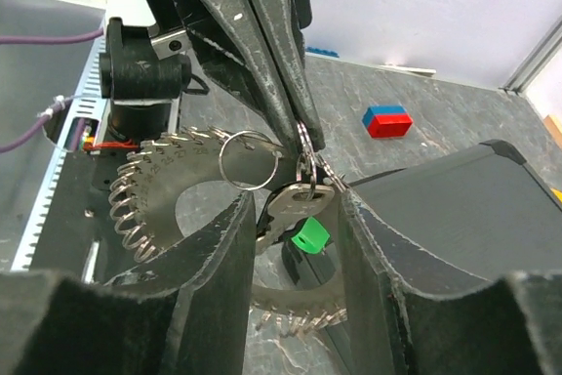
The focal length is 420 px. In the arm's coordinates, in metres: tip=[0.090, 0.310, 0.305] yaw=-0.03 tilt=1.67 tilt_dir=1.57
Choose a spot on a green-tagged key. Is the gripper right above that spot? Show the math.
Green-tagged key: at (310, 240)
Spot straight below the gripper: (290, 211)
Offset right in the picture ≈ 0.015 m
Offset up in the picture ≈ 0.002 m
Picture right, in the arm's axes = (cos(yaw), sin(yaw)) = (cos(-0.03), sin(-0.03)) = (1.000, -0.030)
Picture up, in the arm's axes = (-sin(yaw), cos(yaw)) = (0.030, 1.000)
Move = offset right · picture right + offset up · picture up = 0.015 · (1.000, -0.030) + 0.002 · (0.030, 1.000) = (0.015, 0.002) m
Goal = tip + move = (0.090, 0.310) + (0.015, 0.002) = (0.105, 0.312) m
Length of the move = √(0.015² + 0.002²) = 0.015 m
Lined up (within 0.02 m)? 0.015 < 0.02, so yes
